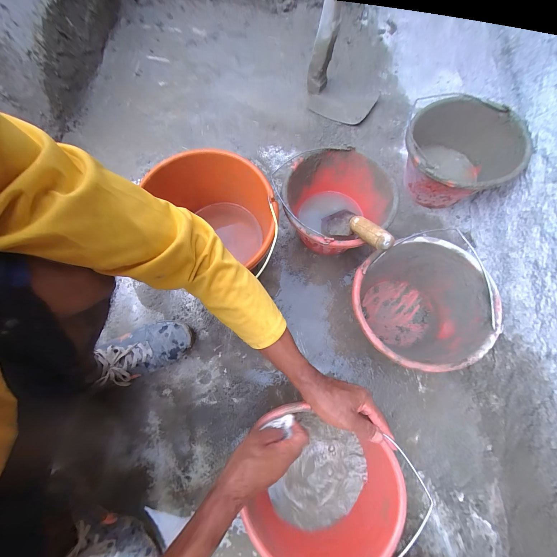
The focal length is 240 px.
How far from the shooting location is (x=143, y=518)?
503mm

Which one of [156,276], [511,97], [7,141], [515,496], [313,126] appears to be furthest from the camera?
[313,126]

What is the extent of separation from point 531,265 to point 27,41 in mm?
1408

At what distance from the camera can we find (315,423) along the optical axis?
481 millimetres

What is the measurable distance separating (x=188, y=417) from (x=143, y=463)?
0.423 ft

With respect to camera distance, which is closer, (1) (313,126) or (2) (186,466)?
(2) (186,466)

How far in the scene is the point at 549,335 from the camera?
0.450 m

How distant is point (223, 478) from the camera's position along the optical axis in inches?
11.97

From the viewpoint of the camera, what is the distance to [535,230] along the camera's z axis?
500mm

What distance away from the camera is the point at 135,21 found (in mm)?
1126

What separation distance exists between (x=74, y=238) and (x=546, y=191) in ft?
2.531

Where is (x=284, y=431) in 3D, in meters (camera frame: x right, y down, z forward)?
(0.010, 0.244, 0.385)

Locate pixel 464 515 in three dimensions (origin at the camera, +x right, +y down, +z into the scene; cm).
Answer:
(36.4, 46.3, 47.4)

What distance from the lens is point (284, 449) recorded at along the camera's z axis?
1.143 feet

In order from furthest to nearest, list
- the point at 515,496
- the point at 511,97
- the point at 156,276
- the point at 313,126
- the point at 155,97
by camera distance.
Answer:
1. the point at 155,97
2. the point at 313,126
3. the point at 511,97
4. the point at 515,496
5. the point at 156,276

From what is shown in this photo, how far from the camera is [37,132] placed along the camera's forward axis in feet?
0.598

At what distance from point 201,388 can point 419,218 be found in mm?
708

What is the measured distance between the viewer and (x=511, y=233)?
0.554 metres

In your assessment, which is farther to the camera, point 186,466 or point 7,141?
point 186,466

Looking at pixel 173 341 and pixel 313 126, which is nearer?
pixel 173 341

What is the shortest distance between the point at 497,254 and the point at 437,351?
12.10 inches

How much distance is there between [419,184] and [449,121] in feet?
0.560

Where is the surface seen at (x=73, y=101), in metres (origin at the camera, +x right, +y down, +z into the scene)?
(-0.686, -0.592, 0.810)
